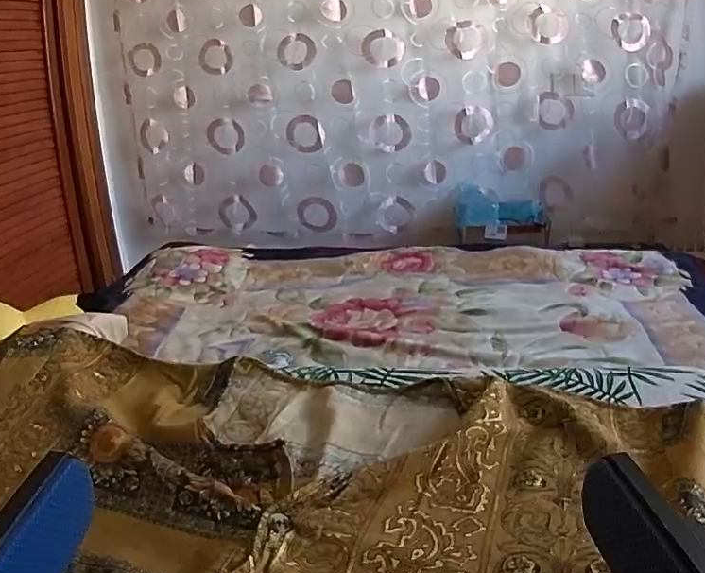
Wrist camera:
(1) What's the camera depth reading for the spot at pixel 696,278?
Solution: Approximately 1.26 m.
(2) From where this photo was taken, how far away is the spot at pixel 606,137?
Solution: Approximately 1.92 m.
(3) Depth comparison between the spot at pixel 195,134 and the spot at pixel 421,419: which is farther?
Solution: The spot at pixel 195,134.
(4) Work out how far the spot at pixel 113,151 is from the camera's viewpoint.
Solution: Approximately 2.18 m.
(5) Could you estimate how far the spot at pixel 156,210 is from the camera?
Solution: Approximately 2.24 m.
